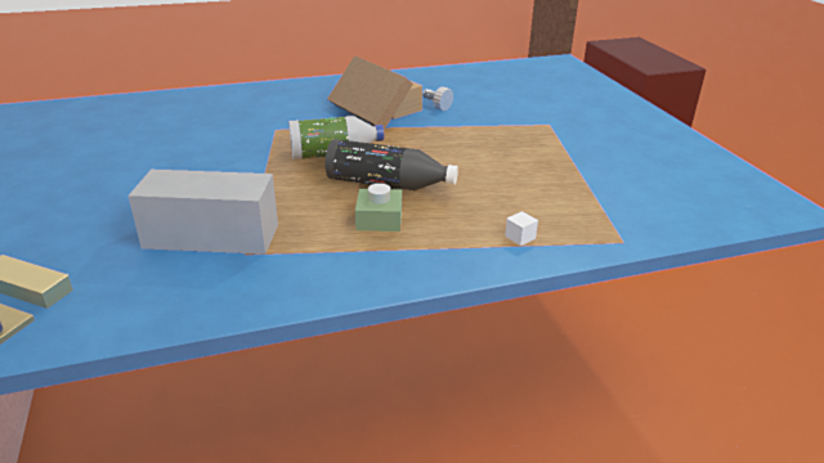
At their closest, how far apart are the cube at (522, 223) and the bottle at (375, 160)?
5.3 inches
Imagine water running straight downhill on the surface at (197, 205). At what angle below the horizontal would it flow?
88 degrees
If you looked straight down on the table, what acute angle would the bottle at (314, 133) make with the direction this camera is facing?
76 degrees
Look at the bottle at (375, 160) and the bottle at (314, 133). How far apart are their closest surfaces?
1.0 inches
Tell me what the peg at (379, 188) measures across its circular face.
1.3 inches
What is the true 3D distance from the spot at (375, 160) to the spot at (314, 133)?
6.0 inches
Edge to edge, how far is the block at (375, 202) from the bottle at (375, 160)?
1.6 inches
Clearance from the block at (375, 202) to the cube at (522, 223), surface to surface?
6.2 inches
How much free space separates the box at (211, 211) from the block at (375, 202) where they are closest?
4.7 inches
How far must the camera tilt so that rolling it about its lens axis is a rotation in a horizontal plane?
58 degrees
